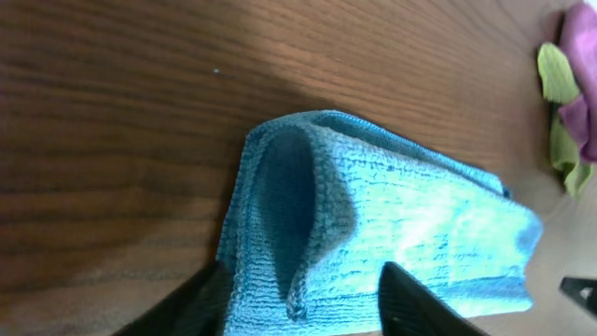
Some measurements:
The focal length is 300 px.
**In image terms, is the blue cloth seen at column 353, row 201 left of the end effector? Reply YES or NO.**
NO

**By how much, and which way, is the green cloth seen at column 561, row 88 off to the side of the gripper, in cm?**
Right 32.3 cm

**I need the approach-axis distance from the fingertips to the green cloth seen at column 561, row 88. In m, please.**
0.309 m

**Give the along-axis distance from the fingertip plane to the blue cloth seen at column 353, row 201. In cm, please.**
3.1 cm

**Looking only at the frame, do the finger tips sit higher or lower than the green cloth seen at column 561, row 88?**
Lower

